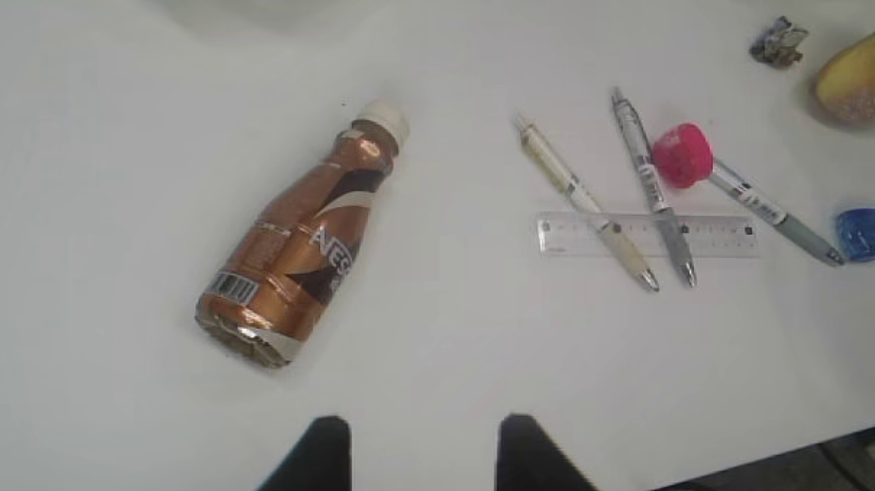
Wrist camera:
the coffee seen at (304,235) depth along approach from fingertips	25 cm
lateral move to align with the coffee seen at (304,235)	left 6 cm
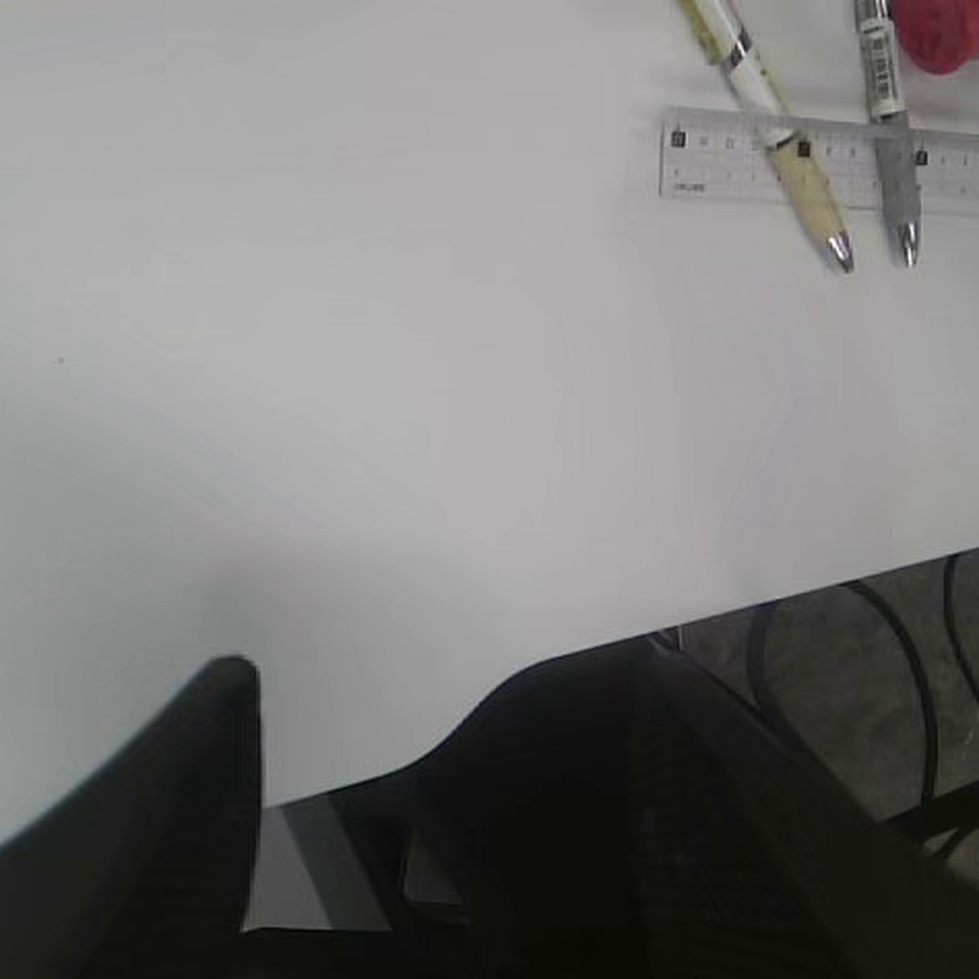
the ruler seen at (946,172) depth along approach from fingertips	30 cm
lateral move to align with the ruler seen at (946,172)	right 19 cm
